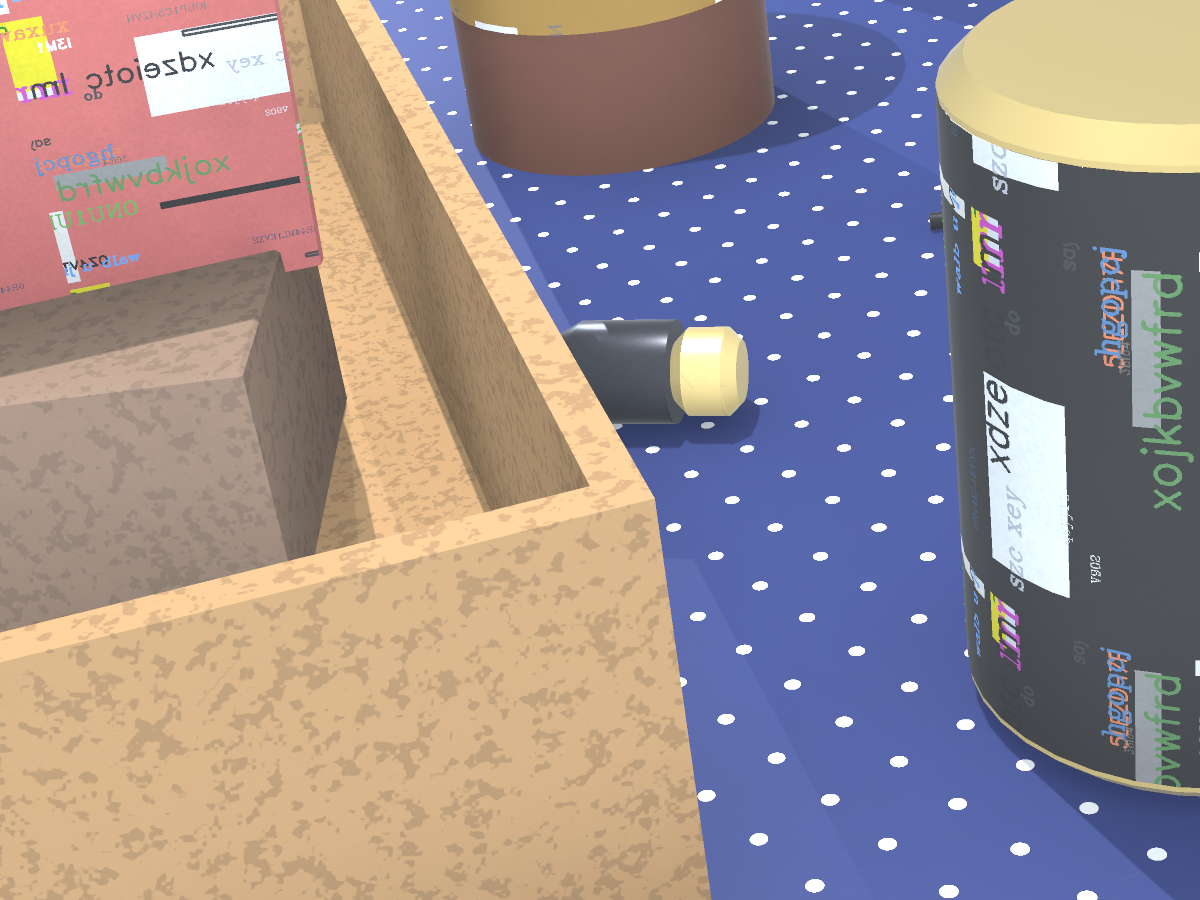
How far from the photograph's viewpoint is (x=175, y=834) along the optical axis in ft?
0.914

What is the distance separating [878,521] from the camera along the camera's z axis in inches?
15.77

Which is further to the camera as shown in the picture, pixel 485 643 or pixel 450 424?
pixel 450 424

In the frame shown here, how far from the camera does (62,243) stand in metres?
0.398

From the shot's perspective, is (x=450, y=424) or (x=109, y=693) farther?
(x=450, y=424)

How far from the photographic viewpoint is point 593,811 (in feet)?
0.966

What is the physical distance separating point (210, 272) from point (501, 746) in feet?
0.508

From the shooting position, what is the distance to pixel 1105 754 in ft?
1.047

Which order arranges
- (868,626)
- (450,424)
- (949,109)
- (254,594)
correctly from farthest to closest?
1. (450,424)
2. (868,626)
3. (949,109)
4. (254,594)

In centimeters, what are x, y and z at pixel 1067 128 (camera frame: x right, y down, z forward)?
(6.1, -4.2, 27.5)

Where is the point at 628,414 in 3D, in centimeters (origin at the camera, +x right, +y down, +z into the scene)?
(0.6, -0.7, 43.7)

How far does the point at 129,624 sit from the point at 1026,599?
0.134 meters

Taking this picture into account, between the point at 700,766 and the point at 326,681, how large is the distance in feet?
0.295

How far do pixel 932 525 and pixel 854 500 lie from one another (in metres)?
0.018

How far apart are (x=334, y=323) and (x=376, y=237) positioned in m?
0.043

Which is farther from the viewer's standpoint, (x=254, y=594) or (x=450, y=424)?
(x=450, y=424)

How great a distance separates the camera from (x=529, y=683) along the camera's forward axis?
282 mm

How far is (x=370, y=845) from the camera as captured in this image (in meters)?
0.287

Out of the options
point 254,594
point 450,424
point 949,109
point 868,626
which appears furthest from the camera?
point 450,424

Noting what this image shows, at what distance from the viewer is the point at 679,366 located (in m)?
0.431

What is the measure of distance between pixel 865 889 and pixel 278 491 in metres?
0.135

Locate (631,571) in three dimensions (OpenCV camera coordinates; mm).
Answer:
(4, 16, 278)

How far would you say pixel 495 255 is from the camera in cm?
34.7
